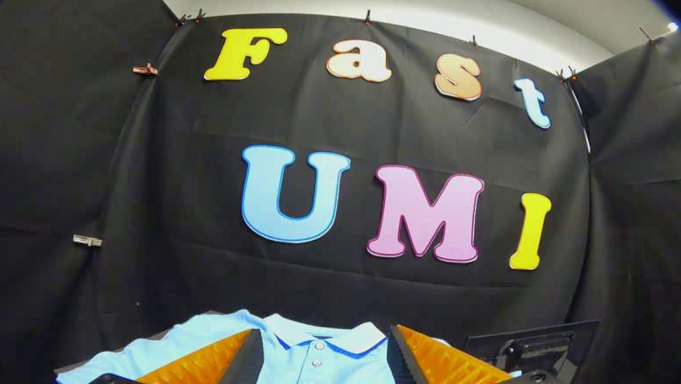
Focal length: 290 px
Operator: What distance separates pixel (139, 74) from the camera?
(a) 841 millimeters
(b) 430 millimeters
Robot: a
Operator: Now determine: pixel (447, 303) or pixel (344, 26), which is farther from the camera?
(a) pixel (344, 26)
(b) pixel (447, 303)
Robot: a
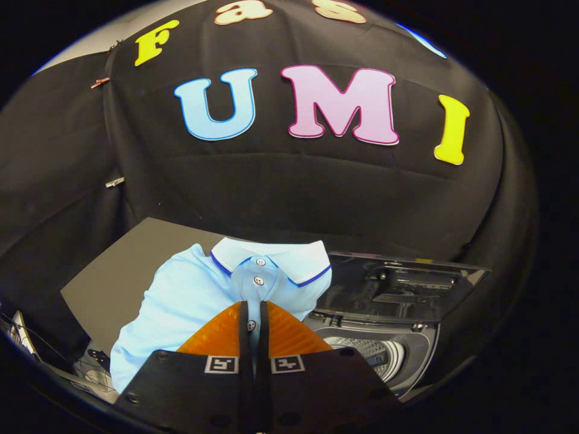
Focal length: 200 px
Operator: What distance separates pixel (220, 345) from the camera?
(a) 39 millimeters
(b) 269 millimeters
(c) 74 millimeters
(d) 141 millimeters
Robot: c
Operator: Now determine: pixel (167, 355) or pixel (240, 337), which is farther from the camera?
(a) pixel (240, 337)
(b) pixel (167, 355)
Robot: a
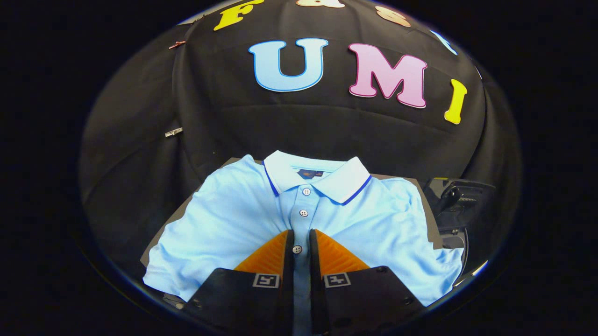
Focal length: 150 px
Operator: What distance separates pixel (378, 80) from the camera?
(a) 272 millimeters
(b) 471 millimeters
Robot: b
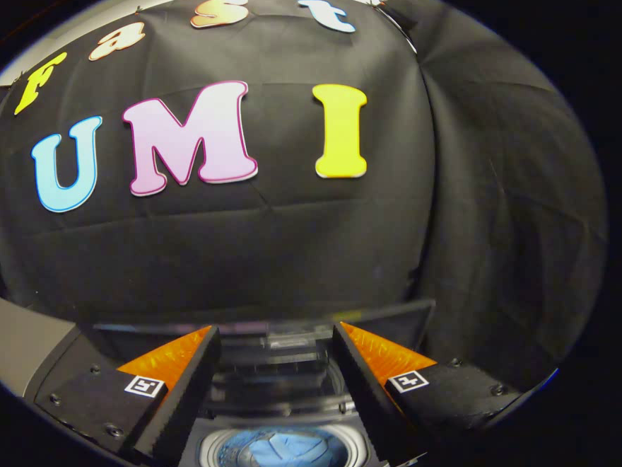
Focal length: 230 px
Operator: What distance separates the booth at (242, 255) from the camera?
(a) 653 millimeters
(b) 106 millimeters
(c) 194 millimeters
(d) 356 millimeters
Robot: a
